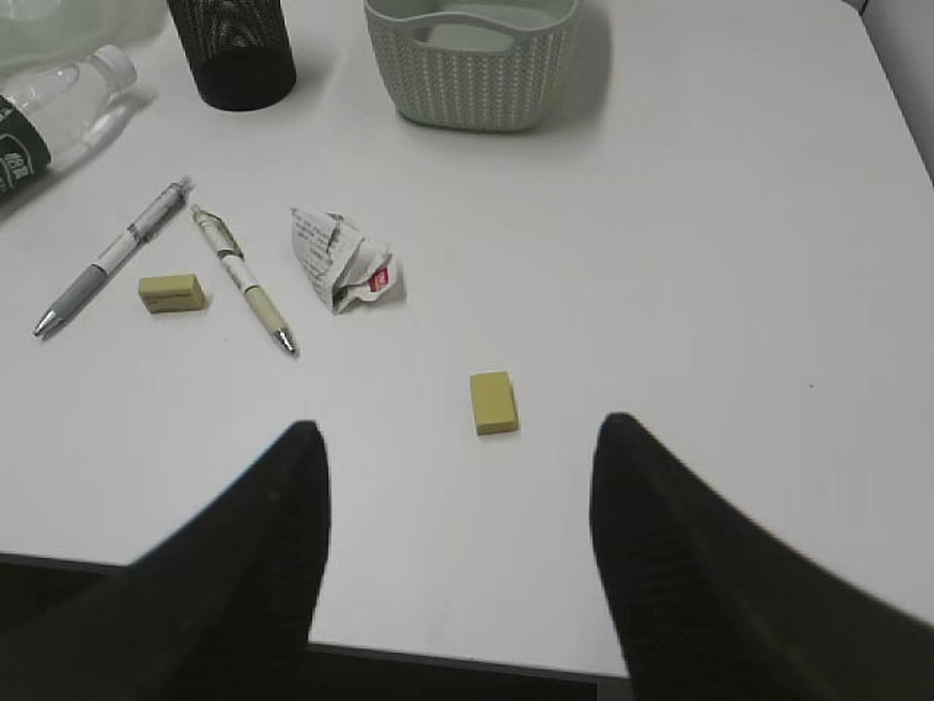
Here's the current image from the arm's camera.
The width across the yellow eraser at (x=491, y=390) works out to 22 mm.
The depth of the yellow eraser at (x=491, y=390) is 382 mm.
The length of the yellow eraser at (x=491, y=390) is about 33 mm.
